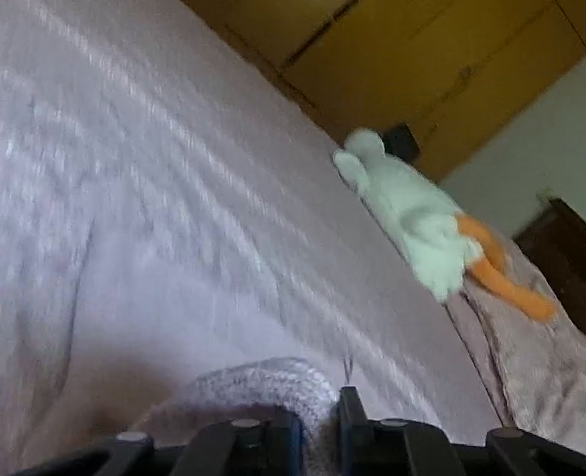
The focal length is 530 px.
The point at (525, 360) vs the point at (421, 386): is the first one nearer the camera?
nope
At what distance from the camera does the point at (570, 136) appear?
The camera is 248 centimeters from the point at (570, 136).
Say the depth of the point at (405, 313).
Estimated at 93 centimeters.
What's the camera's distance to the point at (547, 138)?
Close to 259 centimeters.
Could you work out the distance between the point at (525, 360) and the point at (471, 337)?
I get 14 centimeters.
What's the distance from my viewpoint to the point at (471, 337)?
114 centimeters from the camera.
